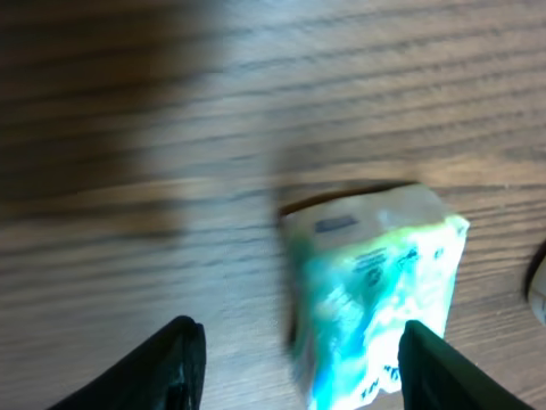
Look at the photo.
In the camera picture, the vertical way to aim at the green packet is up.
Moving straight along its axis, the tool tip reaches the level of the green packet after 1.8 centimetres.
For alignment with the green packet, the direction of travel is right.
